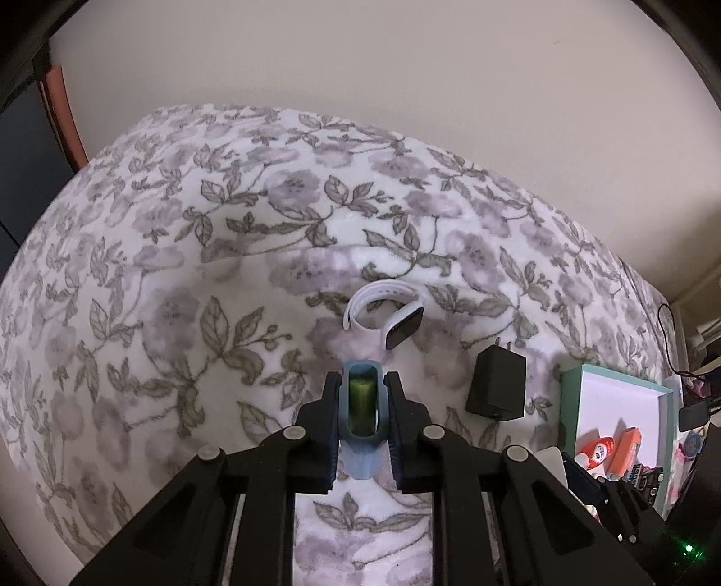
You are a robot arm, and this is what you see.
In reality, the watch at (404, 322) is 5.6 cm wide.
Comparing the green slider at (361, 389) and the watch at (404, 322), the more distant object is the watch.
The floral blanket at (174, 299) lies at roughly 20.4 cm from the camera.
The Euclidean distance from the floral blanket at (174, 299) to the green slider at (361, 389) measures 19.4 cm.
